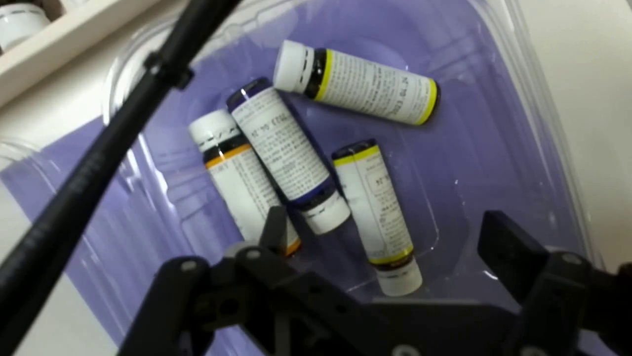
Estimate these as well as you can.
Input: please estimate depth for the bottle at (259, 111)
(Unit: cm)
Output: 16.6 cm.
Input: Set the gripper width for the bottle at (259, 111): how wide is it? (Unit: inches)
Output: 0.9 in.
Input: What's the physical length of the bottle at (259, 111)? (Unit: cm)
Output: 8.0 cm.
